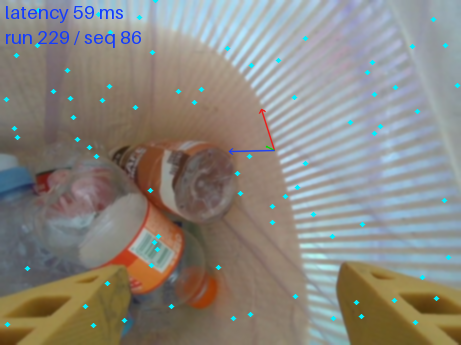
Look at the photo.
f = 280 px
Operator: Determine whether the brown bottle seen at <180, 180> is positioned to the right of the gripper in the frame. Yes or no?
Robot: no
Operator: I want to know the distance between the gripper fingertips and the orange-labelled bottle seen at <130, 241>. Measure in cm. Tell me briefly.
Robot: About 10.0 cm straight-line.
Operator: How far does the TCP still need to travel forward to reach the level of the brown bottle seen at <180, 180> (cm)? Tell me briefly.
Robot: I'd say 9.5 cm.
